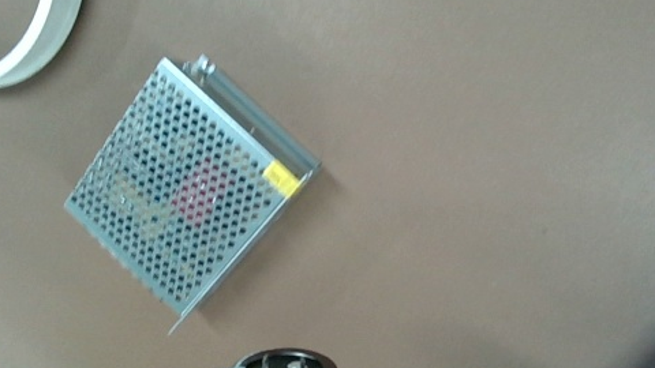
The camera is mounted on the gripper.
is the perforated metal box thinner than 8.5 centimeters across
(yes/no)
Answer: No
